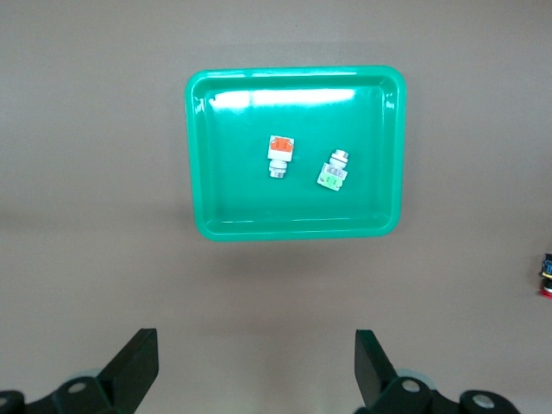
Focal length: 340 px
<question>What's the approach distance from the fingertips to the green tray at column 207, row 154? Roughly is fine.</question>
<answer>The green tray at column 207, row 154: 0.38 m.</answer>
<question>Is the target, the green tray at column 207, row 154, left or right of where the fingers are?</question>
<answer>My answer: left.</answer>
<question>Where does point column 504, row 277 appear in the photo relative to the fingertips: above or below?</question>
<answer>Point column 504, row 277 appears above the fingertips in the photo.</answer>
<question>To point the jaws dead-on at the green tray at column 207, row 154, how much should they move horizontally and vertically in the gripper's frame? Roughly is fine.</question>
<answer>It's 0.10 m left and 0.12 m up.</answer>
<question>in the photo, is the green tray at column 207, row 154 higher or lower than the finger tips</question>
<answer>In the photo, the green tray at column 207, row 154 appears higher than the finger tips.</answer>
